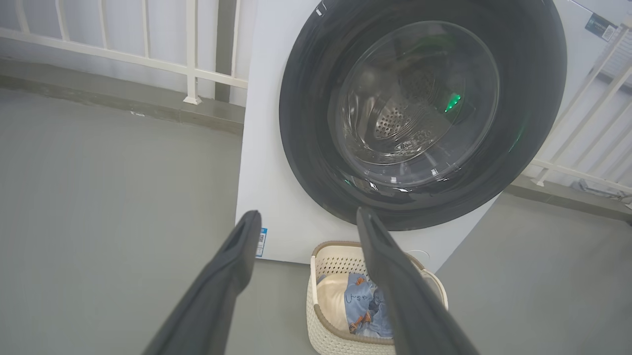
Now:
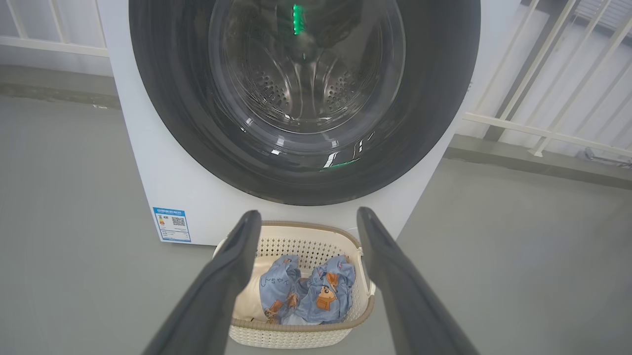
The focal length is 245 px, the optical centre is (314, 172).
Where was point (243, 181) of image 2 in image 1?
[337, 207]
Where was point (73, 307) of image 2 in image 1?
[163, 321]
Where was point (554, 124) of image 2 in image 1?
[555, 158]
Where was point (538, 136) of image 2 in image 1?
[541, 167]
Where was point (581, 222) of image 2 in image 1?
[581, 248]
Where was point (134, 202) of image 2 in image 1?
[195, 215]
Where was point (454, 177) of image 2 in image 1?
hidden
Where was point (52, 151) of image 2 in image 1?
[100, 158]
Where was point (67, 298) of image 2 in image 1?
[155, 311]
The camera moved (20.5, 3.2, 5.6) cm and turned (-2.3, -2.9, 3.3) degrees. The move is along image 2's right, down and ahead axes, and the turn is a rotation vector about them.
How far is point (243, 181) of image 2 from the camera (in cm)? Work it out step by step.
Match in image 1: (337, 207)
Lens distortion: small
Without the rotation = (337, 207) rotated by (2.3, 2.9, -3.3) degrees = (351, 195)
Parallax in x = 351 − 243 = 108 px
Pixels from centre = 351 − 314 = 37 px
Depth = (focal length × move right − pixels from centre × move ahead) / parallax = (245 × 20.5 − 37 × 5.6) / 108 = (5022.5 − 207.2) / 108 = 4815.3 / 108 = 44.6 cm
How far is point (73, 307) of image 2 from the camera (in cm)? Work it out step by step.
Match in image 1: (163, 321)
Lens distortion: too large to triangulate
Depth by eye ≈ 44.6 cm
